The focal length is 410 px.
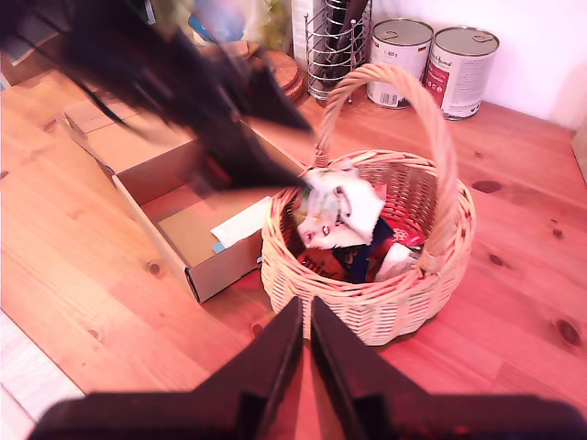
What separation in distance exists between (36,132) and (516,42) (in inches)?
31.86

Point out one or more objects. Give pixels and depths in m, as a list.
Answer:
- pale paper slip [240, 224]: 0.546 m

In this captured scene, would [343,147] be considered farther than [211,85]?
Yes

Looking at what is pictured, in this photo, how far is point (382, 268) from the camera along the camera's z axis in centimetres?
37.9

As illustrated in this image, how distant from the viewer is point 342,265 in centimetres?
41.0

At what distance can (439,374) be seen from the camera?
16.14 inches

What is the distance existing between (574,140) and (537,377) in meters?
0.42

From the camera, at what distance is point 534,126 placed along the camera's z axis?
0.69 meters

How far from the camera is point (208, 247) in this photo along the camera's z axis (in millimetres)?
528

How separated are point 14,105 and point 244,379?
90.8cm

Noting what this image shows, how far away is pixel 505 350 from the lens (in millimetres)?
426

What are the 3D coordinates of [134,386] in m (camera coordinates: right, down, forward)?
(-0.163, 0.161, 0.410)

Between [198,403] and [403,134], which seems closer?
[198,403]

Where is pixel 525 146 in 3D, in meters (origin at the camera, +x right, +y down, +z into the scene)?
(0.355, -0.120, 0.657)

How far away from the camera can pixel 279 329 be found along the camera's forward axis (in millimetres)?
105

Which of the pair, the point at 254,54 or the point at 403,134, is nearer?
the point at 403,134

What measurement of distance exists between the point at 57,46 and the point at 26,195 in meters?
0.44

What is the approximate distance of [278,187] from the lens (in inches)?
12.16
